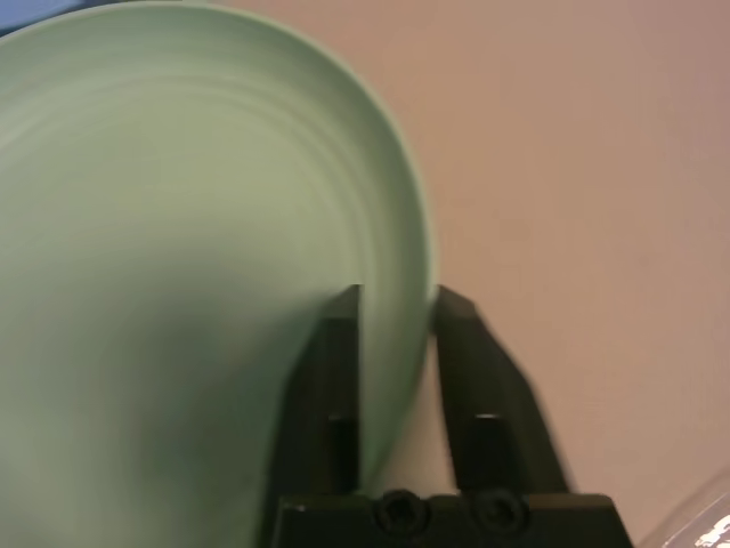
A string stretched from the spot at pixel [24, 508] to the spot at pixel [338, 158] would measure 14 centimetres.
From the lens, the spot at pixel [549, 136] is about 16 centimetres away.
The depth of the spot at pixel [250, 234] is 14 centimetres.
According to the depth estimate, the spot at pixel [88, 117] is 15 centimetres from the camera.
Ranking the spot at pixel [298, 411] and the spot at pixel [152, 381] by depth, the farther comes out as the spot at pixel [152, 381].
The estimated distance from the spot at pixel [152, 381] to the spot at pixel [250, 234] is 5 centimetres.
